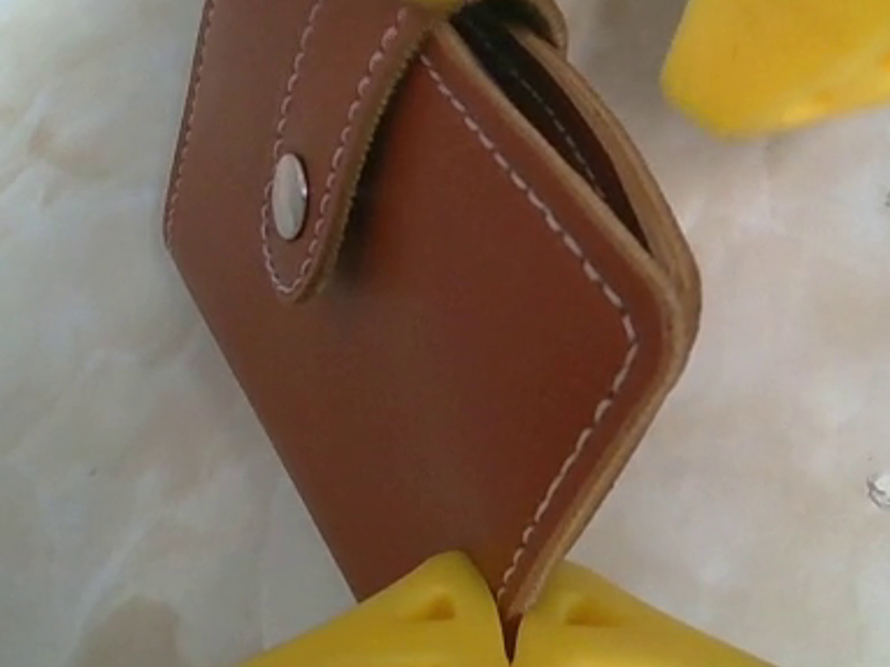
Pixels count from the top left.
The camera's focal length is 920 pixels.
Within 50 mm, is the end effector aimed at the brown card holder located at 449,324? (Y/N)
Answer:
Y
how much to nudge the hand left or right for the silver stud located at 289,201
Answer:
left by 26 mm
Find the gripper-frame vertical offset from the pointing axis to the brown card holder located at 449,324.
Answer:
up by 27 mm
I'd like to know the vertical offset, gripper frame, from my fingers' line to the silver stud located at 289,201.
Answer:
up by 34 mm
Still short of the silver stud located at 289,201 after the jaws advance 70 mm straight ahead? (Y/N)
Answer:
N
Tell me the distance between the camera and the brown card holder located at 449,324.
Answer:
93 mm
